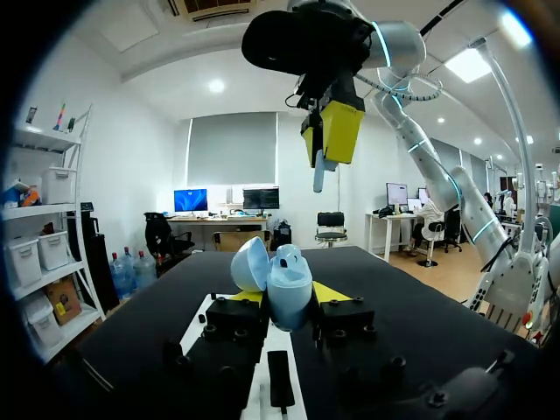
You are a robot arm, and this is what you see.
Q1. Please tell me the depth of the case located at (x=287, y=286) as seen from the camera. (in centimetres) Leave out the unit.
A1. 9.0

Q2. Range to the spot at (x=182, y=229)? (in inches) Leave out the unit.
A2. 98.8

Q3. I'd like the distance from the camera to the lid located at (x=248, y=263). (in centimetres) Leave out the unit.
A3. 9.7

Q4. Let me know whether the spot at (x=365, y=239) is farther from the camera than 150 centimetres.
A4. yes

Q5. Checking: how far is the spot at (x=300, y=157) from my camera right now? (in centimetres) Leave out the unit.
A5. 281.8

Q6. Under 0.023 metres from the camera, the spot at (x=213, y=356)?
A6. no

